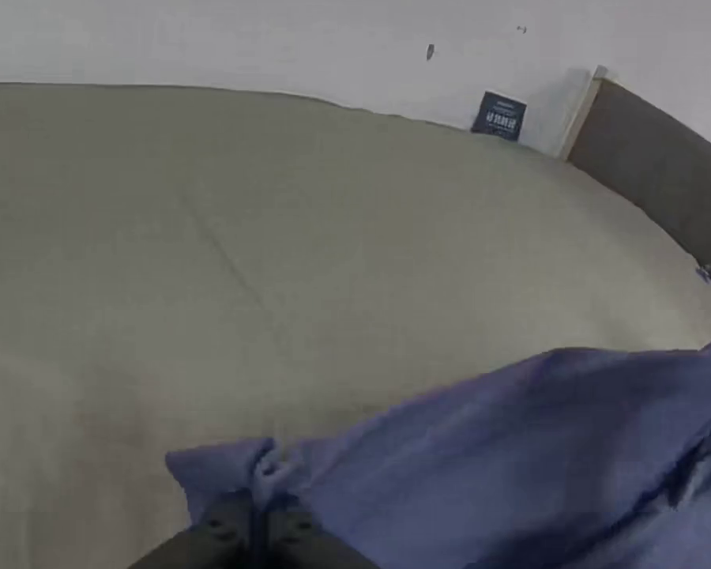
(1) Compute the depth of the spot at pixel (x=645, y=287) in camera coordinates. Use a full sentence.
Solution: From where the picture was taken, the spot at pixel (x=645, y=287) is about 76.6 centimetres away.
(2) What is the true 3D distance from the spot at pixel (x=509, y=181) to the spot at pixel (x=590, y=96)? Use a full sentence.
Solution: Measured point to point, the spot at pixel (x=509, y=181) and the spot at pixel (x=590, y=96) are 66.6 centimetres apart.
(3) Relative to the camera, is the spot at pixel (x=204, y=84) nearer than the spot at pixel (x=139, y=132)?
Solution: No
